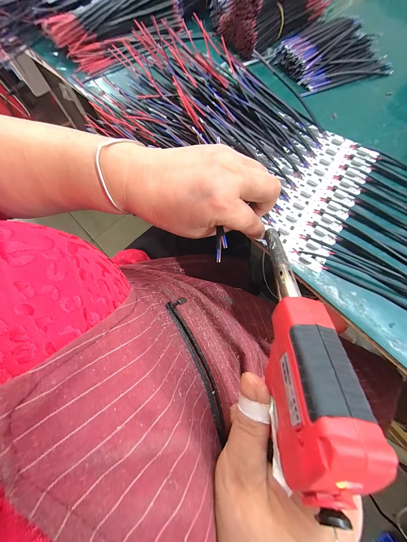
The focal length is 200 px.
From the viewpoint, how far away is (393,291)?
0.212 m

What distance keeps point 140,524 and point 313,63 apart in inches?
20.14

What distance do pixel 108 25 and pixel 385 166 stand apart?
0.495 metres

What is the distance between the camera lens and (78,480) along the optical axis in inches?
3.31

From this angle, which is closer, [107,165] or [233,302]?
[107,165]

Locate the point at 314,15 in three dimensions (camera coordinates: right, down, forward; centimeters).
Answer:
(19.6, -45.1, 35.6)

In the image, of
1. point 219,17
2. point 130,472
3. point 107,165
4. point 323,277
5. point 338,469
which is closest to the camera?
point 338,469

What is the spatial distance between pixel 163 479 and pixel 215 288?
22.1 cm

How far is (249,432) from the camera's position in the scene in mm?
122

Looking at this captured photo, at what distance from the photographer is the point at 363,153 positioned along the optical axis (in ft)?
0.872

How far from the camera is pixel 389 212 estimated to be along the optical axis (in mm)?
241

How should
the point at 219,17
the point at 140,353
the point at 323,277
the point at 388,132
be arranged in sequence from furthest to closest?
the point at 219,17 > the point at 388,132 > the point at 323,277 > the point at 140,353

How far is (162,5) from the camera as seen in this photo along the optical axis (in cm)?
34.9

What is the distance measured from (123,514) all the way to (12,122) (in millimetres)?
296

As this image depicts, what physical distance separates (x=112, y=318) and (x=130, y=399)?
0.167ft

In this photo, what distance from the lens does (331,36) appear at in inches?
12.17

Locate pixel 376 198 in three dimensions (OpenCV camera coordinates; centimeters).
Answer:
(21.3, -8.9, 24.8)

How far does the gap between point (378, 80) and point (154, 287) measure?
46.5 centimetres

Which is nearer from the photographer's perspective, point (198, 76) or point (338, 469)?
point (338, 469)

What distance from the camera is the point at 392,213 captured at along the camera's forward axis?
24.0cm

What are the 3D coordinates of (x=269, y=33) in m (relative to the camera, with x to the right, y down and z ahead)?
(0.107, -0.384, 0.326)

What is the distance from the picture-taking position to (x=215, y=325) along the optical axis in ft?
0.872

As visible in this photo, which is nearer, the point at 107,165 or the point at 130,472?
the point at 130,472
